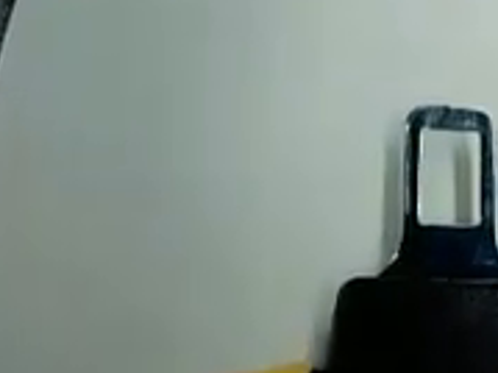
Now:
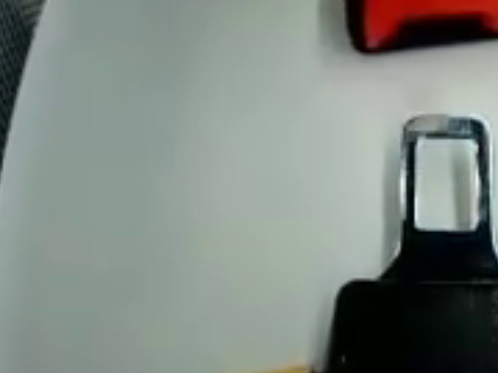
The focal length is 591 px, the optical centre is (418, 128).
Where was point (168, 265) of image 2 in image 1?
out of view
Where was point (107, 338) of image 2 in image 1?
[115, 15]
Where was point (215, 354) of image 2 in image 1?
[205, 19]
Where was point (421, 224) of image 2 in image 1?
moved
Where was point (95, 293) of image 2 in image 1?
out of view
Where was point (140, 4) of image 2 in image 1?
out of view
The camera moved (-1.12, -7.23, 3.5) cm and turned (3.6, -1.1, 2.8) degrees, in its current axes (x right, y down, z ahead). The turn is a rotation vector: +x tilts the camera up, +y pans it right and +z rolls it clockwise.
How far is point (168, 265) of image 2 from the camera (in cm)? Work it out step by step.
Match in image 1: out of view, so can't triangulate
Depth ≈ 13.7 cm
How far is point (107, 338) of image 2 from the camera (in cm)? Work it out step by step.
Match in image 1: (115, 15)
Lens distortion: too large to triangulate
Depth ≈ 12.7 cm
